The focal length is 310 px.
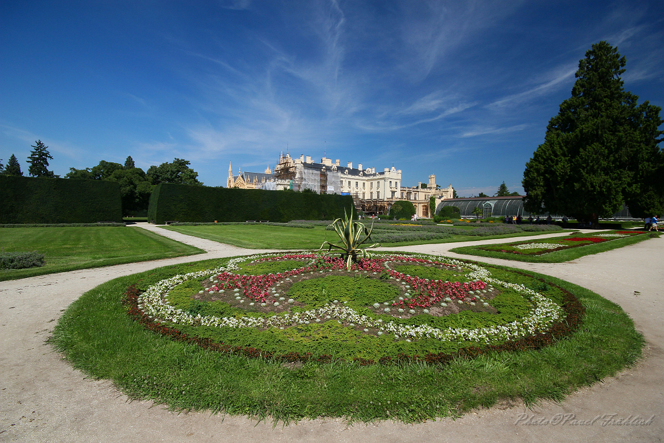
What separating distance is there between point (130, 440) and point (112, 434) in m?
0.19

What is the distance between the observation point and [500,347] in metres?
3.61

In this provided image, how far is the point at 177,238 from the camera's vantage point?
57.1 ft

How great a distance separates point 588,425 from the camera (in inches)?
97.0

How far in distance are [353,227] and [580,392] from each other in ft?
16.3

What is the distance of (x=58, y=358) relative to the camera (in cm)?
353

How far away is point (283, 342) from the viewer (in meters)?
3.74

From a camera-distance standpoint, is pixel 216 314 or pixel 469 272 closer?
pixel 216 314

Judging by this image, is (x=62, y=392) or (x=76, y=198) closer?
(x=62, y=392)

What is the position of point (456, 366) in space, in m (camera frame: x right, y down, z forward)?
(1.28, 1.48, 3.19)

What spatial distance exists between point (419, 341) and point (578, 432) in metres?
1.64

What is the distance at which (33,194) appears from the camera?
24.9 m

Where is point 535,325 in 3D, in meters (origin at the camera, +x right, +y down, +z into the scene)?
(2.88, 1.47, 4.39)

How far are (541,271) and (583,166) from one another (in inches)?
934

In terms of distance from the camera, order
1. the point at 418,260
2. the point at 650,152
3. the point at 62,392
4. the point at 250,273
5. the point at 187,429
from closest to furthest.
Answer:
1. the point at 187,429
2. the point at 62,392
3. the point at 250,273
4. the point at 418,260
5. the point at 650,152

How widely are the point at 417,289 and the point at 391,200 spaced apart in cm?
6214

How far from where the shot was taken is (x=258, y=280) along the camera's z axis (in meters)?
6.14

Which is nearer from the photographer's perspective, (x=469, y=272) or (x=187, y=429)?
(x=187, y=429)

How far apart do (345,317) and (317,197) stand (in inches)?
1353

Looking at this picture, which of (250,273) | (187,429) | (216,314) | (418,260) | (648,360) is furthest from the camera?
(418,260)

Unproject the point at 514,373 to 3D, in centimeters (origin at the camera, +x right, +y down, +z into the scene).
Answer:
(180, 150, 307)

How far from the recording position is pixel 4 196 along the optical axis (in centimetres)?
2358

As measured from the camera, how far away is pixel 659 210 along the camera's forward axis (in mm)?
26062
